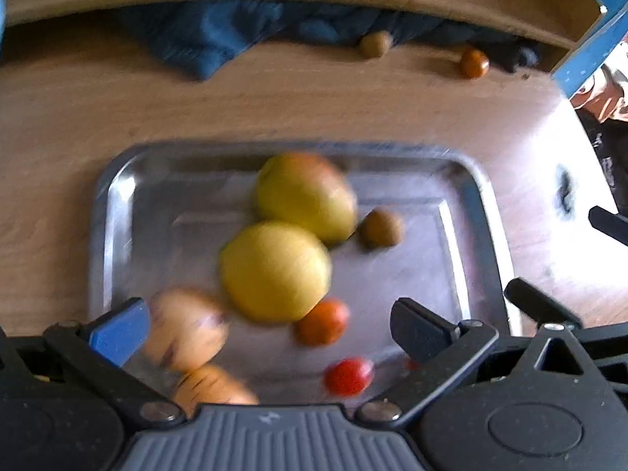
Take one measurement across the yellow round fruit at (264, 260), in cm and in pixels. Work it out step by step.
Real size ≈ 6.0 cm
Endpoints: (240, 232), (308, 312)
Size in pixels = √((308 - 240)² + (312 - 232)²) = 105 px
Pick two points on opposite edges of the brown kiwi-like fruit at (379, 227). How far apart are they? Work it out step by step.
Real size ≈ 2.9 cm
Endpoints: (377, 207), (383, 248)
Size in pixels = √((383 - 377)² + (248 - 207)²) = 41 px
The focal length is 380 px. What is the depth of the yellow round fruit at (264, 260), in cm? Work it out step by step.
Depth = focal length · real size / size in pixels = 380 · 6.0 / 105 = 21.7 cm
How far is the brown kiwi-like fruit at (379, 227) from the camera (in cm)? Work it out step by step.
Depth = focal length · real size / size in pixels = 380 · 2.9 / 41 = 26.9 cm
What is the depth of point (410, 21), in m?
0.323
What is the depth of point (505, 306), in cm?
24.9
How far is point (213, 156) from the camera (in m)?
0.260
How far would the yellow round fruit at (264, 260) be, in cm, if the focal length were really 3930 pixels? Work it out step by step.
Depth = focal length · real size / size in pixels = 3930 · 6.0 / 105 = 224.6 cm
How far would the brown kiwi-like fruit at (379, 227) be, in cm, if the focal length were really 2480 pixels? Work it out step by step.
Depth = focal length · real size / size in pixels = 2480 · 2.9 / 41 = 175.4 cm
